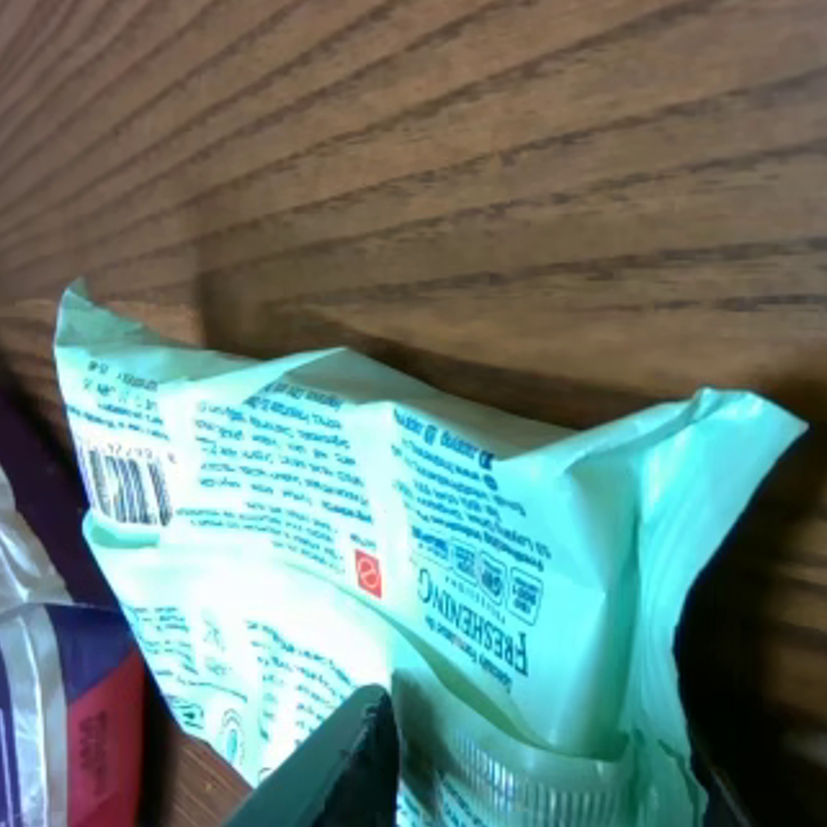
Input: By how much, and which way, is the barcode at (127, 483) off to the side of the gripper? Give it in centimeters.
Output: Probably 6.3 cm left.
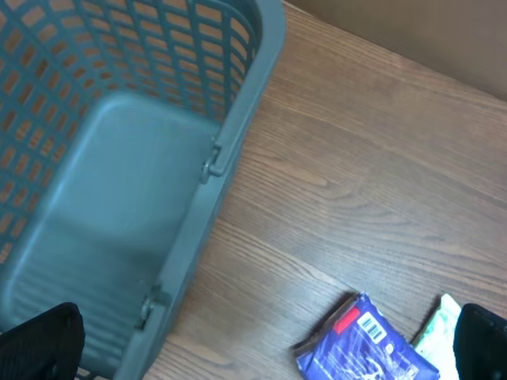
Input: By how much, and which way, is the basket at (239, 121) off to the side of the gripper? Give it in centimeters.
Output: Probably 1.6 cm left.
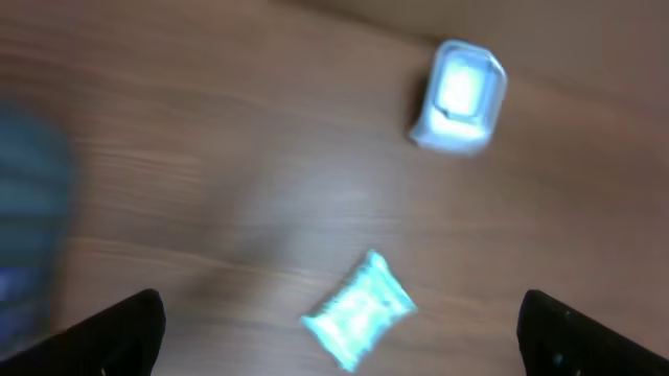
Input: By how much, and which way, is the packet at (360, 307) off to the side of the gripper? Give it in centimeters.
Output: Probably 3.1 cm right.
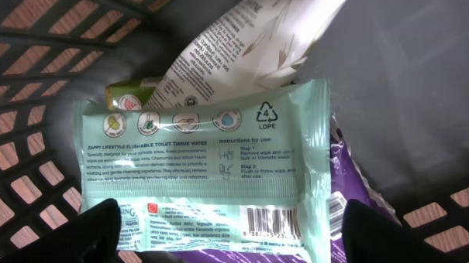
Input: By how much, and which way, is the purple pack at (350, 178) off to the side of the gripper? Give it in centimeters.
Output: Probably 6.2 cm right.
